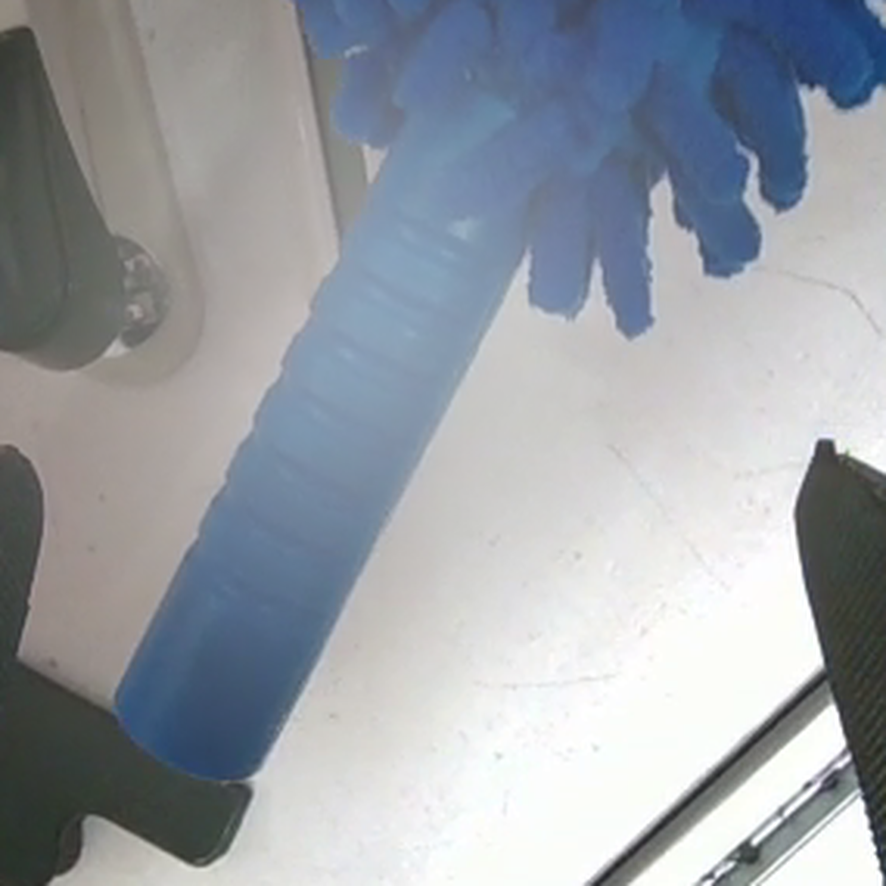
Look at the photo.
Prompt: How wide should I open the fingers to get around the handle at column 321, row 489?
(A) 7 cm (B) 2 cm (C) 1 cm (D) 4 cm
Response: B

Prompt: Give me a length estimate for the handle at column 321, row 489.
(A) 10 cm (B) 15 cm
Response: A

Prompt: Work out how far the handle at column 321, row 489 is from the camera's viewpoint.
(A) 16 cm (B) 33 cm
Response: A

